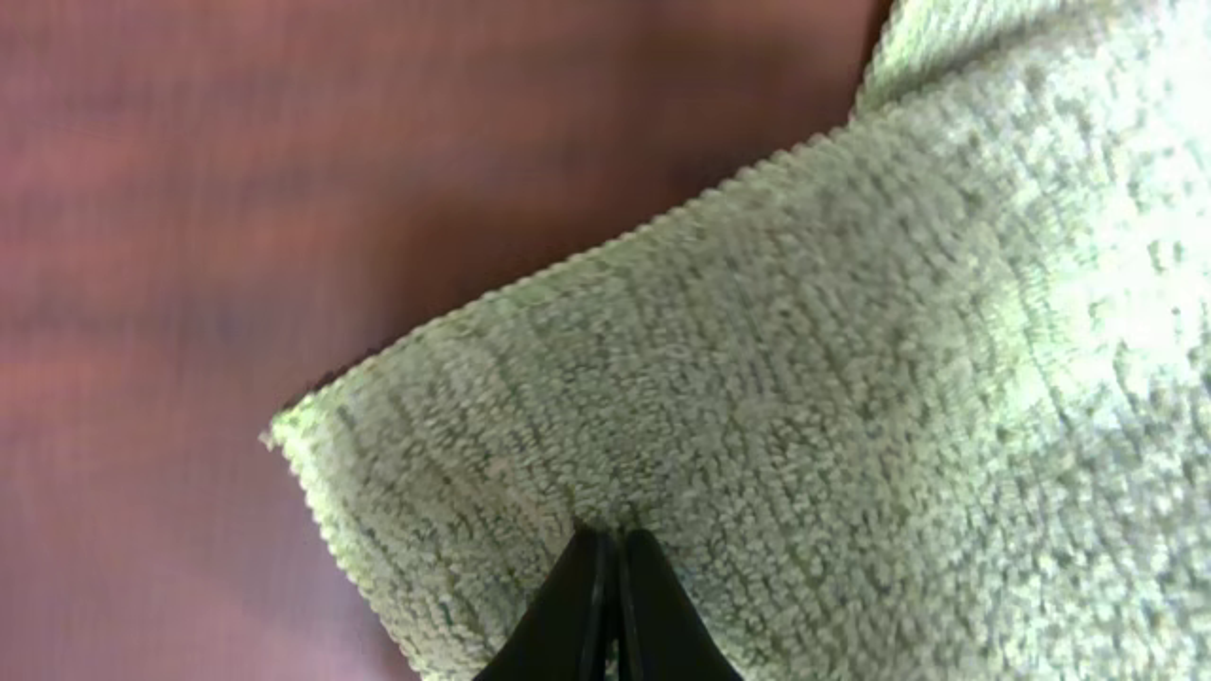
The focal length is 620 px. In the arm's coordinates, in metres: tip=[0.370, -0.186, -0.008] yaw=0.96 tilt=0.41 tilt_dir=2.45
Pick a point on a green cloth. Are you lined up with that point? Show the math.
Green cloth: at (859, 379)
Where the gripper would land: (602, 558)
Offset right in the image ≈ 0.037 m
Offset up in the image ≈ 0.029 m
Image right, in the arm's axes = (cos(yaw), sin(yaw)) = (cos(0.96), sin(0.96)) = (0.574, 0.819)
Image up, in the arm's axes = (-sin(yaw), cos(yaw)) = (-0.819, 0.574)
Move = offset right * image right + offset up * image up = 0.037 * (0.574, 0.819) + 0.029 * (-0.819, 0.574) = (-0.003, 0.047) m
New position = tip + move = (0.370, -0.186) + (-0.003, 0.047) = (0.367, -0.139) m
Distance to move = sqrt((-0.003)^2 + 0.047^2) = 0.047 m
Lined up (within 0.02 m)? 0.047 >= 0.02, so no
